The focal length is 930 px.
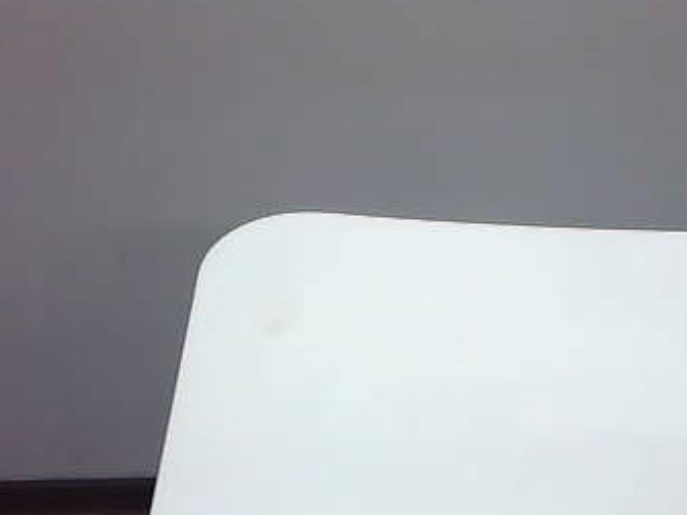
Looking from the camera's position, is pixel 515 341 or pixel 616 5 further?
pixel 616 5

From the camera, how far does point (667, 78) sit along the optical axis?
0.79 m

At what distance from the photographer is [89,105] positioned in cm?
84.8

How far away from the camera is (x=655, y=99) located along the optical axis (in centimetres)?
80.8

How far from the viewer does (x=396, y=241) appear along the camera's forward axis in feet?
1.53

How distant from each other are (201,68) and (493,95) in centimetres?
25.0

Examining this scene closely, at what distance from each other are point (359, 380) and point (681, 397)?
13.5cm

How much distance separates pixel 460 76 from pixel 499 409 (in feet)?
1.59

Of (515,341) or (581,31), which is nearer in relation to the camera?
(515,341)

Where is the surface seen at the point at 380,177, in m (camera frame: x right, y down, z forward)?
(0.035, -0.075, 0.877)

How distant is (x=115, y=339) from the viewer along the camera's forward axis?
3.360 feet

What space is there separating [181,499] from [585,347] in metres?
0.18

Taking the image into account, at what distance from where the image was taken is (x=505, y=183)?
874 mm

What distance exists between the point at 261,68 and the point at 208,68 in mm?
44

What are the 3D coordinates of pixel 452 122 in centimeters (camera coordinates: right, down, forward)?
(9.7, -12.2, 83.5)

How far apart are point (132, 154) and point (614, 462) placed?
0.63m

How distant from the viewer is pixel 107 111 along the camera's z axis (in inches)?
33.47

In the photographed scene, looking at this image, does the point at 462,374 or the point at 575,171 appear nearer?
the point at 462,374

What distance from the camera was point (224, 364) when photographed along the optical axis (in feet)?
1.31

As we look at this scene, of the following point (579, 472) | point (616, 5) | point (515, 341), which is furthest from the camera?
point (616, 5)

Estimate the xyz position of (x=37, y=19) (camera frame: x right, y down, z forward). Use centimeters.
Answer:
(-24.2, -19.1, 80.0)

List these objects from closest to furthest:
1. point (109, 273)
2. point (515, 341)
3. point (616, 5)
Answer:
point (515, 341) → point (616, 5) → point (109, 273)

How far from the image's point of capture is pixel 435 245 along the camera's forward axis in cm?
46.3
